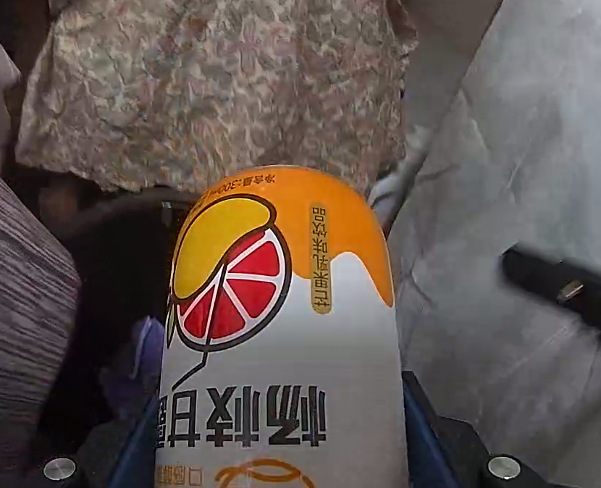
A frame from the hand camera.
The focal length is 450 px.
State how much farther from the camera the spot at <242, 206> is than the orange-and-white juice bottle @ <275, 434>. Reply in plain English.
About 0.027 m further away.
State how much farther from the camera the spot at <384, 63> is than the spot at <589, 89>. Reply in plain English.
About 0.325 m further away.
State how much farther from the camera the spot at <447, 328> is than the spot at <347, 478>. Reply in plain English.
About 0.429 m further away.
